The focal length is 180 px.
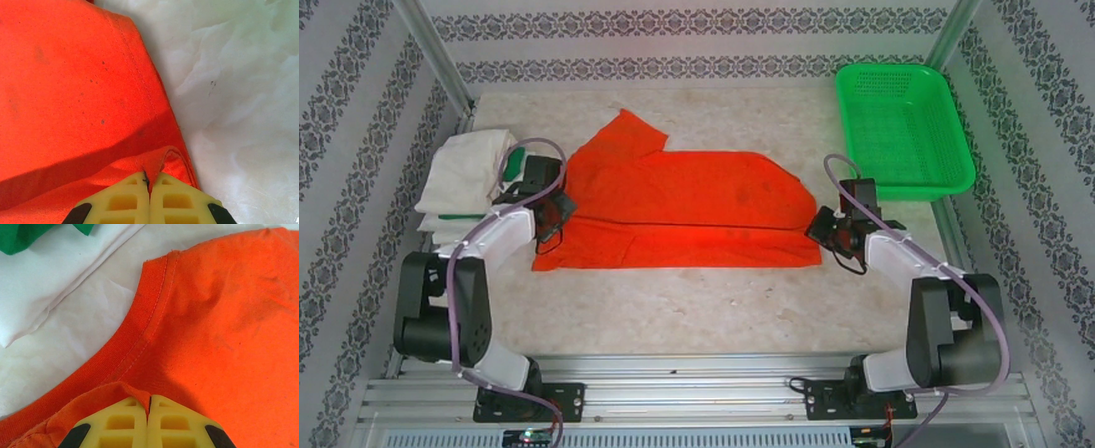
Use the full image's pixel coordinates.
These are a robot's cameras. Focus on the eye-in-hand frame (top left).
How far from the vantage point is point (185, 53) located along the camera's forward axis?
0.13 meters

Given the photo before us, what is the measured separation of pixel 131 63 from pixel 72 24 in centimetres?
6.6

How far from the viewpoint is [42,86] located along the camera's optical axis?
0.586 ft

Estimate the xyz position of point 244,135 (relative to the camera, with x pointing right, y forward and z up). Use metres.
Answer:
(0.058, 0.112, -0.014)

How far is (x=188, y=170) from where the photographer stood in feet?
0.40

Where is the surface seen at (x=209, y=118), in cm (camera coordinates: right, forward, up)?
(3.9, 12.0, -0.3)

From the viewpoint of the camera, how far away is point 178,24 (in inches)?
5.03

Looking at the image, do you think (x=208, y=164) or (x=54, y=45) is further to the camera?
(x=54, y=45)

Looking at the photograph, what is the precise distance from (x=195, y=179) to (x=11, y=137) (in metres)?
0.19

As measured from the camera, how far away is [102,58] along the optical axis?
0.15 metres

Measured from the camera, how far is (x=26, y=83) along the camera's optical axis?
0.613 ft

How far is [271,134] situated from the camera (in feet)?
0.35

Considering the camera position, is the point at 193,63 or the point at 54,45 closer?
the point at 193,63

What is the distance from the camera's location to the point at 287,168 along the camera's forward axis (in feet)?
0.34

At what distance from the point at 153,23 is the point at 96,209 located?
0.13m

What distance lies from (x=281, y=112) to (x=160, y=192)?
8.5 centimetres

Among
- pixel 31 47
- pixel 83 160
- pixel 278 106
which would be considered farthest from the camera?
pixel 31 47
